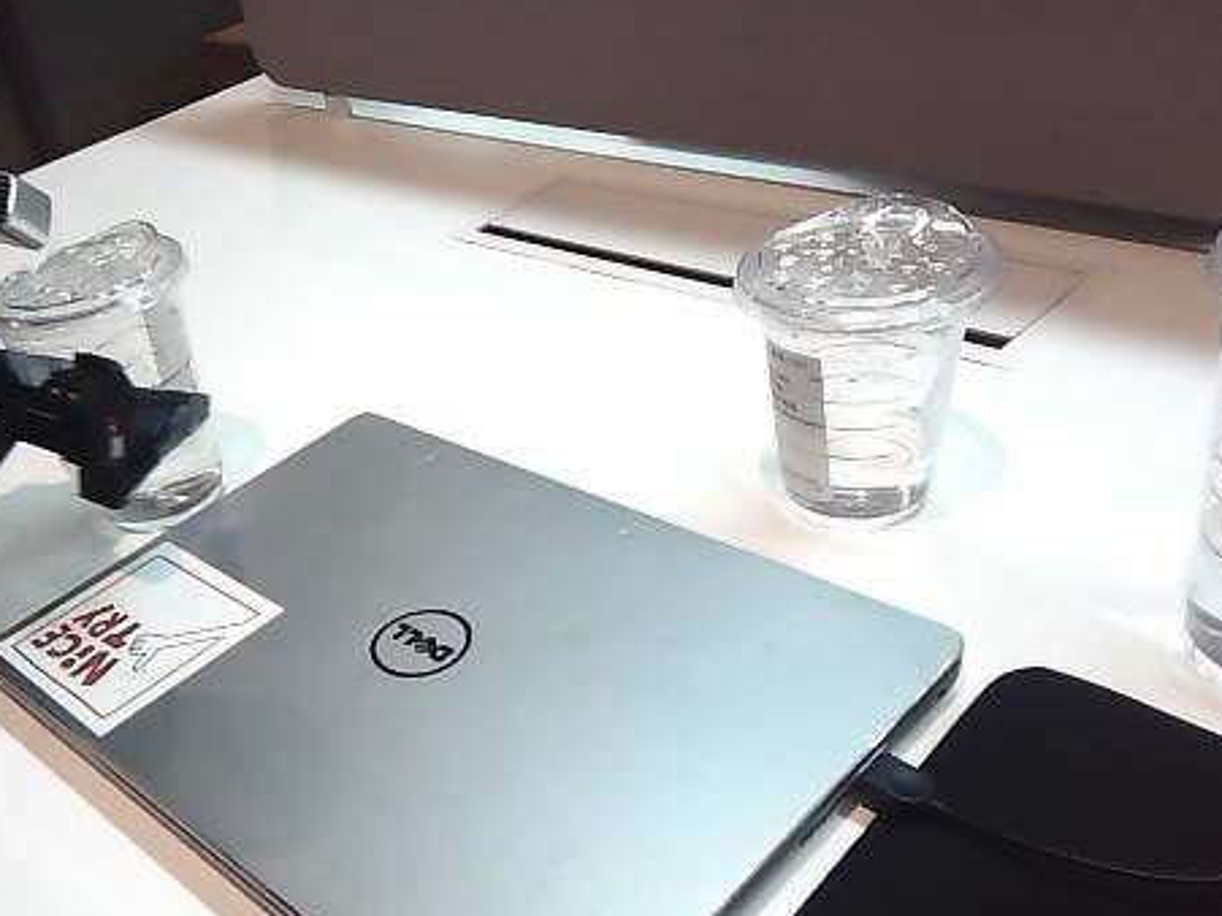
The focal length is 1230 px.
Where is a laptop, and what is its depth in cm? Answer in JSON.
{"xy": [491, 722], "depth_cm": 43.6}
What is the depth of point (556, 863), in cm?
38.4
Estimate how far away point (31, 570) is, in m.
0.60
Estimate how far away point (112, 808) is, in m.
0.46
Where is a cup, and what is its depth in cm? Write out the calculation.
Pixel: (865, 288)
Edges: (793, 498), (892, 197)
Size in the image = √((892 - 793)² + (498 - 197)²) = 317 px
Real size ≈ 12.4 cm
Distance from the camera = focal length × real size / size in the image = 1230 × 12.4 / 317 = 48.1 cm
